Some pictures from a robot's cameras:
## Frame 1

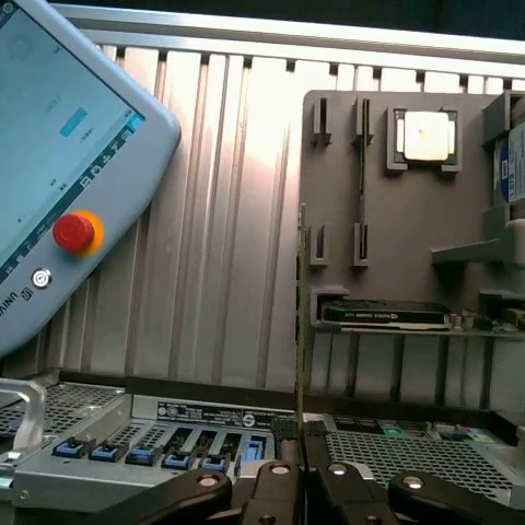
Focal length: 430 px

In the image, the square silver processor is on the right.
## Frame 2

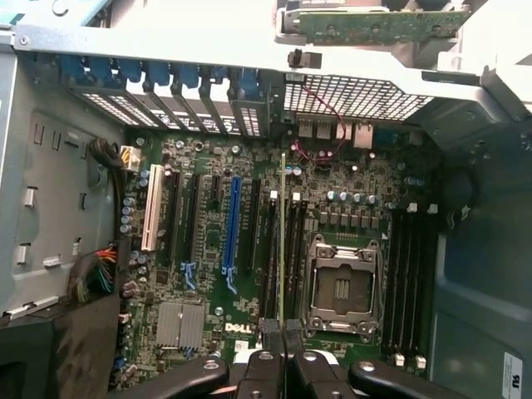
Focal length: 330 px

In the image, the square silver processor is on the left.
